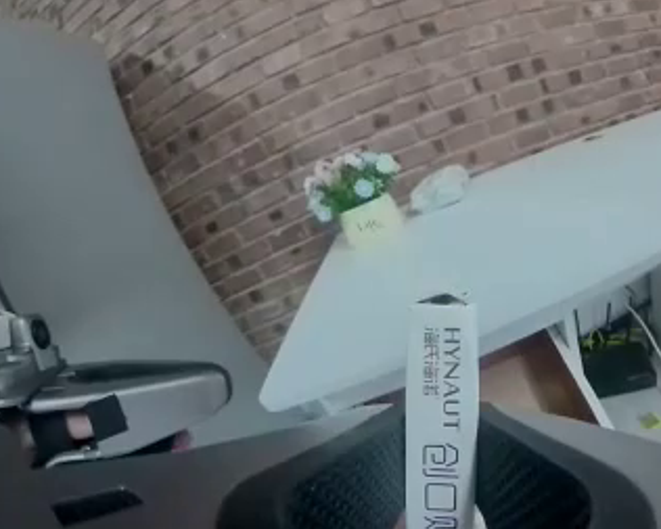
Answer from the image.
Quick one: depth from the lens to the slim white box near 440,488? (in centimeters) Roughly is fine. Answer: Maybe 8 centimeters.
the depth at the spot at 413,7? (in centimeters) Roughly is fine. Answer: 62 centimeters or so.
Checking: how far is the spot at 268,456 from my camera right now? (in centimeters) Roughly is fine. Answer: I'd estimate 8 centimeters.
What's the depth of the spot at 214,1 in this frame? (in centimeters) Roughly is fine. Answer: Roughly 69 centimeters.
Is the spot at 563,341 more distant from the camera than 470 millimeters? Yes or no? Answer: no
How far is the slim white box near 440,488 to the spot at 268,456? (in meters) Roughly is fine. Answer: My estimate is 0.05 meters.
